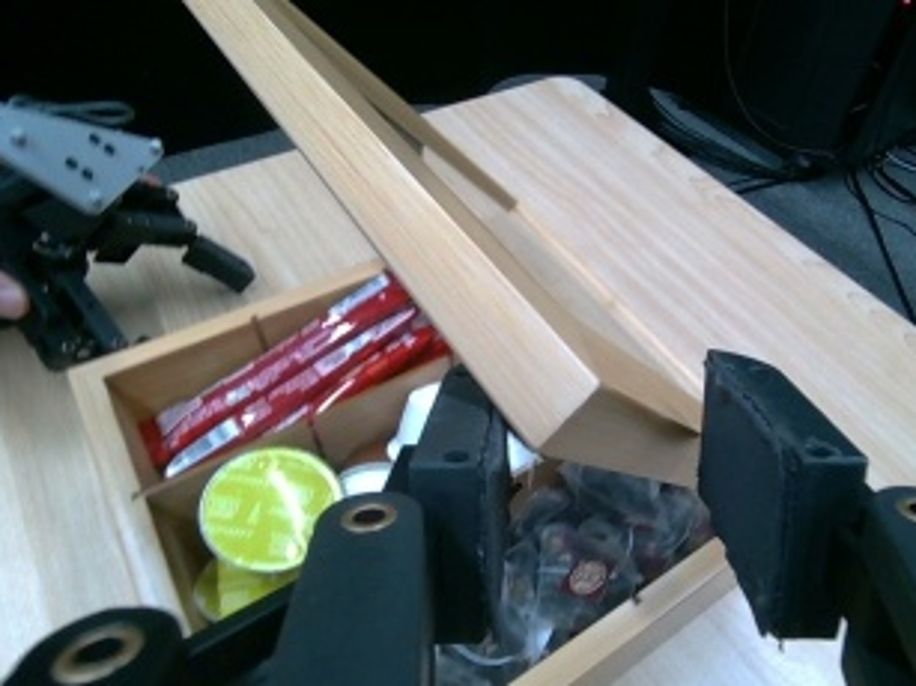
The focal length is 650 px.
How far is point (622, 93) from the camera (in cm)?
160.7
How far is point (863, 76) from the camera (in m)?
1.454
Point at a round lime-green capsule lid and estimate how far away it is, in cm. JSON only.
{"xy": [273, 487], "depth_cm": 25.9}
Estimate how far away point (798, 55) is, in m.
1.463
